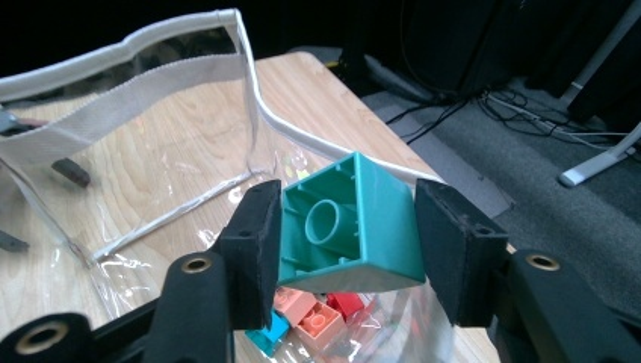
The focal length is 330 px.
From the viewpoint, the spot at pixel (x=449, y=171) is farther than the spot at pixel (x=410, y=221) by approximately one hundred twenty-nine centimetres.
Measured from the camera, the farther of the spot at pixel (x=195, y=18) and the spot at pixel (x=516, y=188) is the spot at pixel (x=516, y=188).
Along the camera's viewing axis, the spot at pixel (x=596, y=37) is one hundred sixty-one centimetres out.
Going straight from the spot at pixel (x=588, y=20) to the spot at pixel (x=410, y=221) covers two hundred twelve centimetres.
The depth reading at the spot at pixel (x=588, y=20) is one hundred fifty-nine centimetres.
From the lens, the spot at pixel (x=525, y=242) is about one hundred nineteen centimetres away.
